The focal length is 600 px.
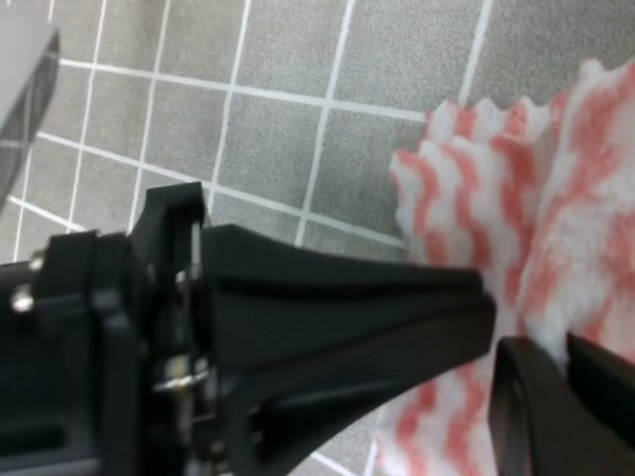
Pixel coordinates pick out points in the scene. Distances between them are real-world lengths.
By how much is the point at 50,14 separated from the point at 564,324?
11.70 inches

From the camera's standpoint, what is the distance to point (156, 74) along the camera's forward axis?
25.6 centimetres

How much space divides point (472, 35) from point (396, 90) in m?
0.027

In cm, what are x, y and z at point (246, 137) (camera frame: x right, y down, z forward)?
(-2.2, -4.4, 22.4)

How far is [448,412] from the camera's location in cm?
16.1

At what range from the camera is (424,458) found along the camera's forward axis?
0.538 feet

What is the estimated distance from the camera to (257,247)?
0.440 feet

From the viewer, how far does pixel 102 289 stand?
3.94 inches

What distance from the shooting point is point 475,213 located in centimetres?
15.4

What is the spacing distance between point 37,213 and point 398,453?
0.236m

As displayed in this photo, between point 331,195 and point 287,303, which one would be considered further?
point 331,195

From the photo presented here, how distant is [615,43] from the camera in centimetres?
14.8

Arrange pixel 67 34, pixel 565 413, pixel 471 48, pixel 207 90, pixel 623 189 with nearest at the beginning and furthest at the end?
pixel 565 413 → pixel 623 189 → pixel 471 48 → pixel 207 90 → pixel 67 34

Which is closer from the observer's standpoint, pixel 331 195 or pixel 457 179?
pixel 457 179

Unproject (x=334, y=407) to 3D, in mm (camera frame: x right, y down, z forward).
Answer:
(6, 32, 127)

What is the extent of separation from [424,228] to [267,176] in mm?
74

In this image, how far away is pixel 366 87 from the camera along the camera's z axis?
192 mm

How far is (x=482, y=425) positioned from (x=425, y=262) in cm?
4.5

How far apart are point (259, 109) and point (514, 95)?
9.3cm

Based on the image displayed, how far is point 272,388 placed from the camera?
0.114 m

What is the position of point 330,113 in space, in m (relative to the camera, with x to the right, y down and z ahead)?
(0.008, -0.047, 0.200)

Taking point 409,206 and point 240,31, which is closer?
point 409,206

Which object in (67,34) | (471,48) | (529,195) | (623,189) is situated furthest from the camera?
(67,34)
